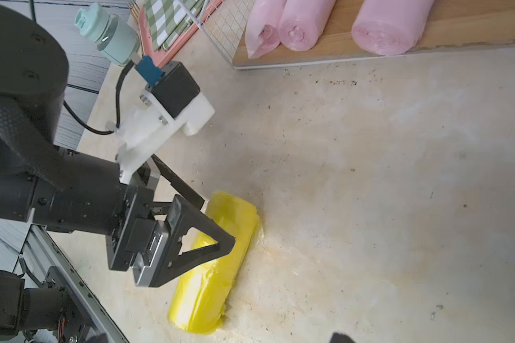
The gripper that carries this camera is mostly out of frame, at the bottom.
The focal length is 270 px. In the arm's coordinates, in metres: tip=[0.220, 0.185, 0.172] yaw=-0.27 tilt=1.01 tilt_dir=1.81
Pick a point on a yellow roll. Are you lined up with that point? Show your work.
Yellow roll: pixel (197, 305)
Spot straight below the gripper: (345, 320)
Offset right in the picture ≈ -0.122 m
Offset up in the picture ≈ 0.008 m
Picture right, in the arm's axes = (cos(yaw), sin(yaw)) = (cos(-0.27), sin(-0.27)) = (0.964, -0.267)
Picture up, in the arm's axes = (-sin(yaw), cos(yaw)) = (0.267, 0.964)
Move = offset right × picture right + offset up × picture up = -0.122 × (0.964, -0.267) + 0.008 × (0.267, 0.964) = (-0.115, 0.040) m
New position = tip + move = (0.220, 0.185) + (-0.115, 0.040) = (0.105, 0.225) m
Distance to move = √((-0.115)² + 0.040²) = 0.122 m
Lined up (within 0.02 m)? 0.122 ≥ 0.02, so no
